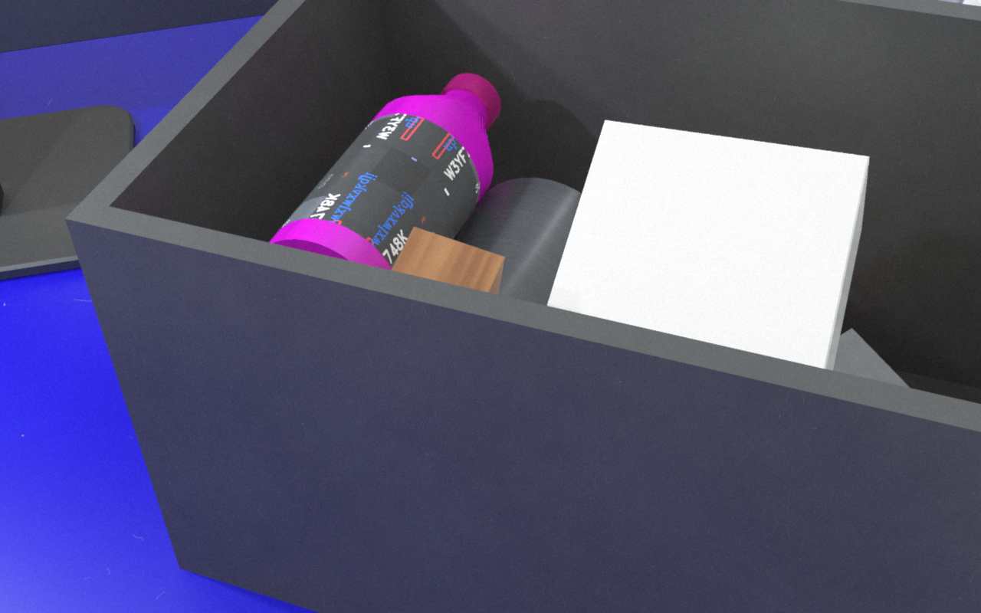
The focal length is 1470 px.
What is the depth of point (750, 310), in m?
0.59
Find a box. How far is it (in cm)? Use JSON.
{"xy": [716, 240], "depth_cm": 60.9}
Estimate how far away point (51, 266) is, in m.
0.90
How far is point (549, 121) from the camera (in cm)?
77.3
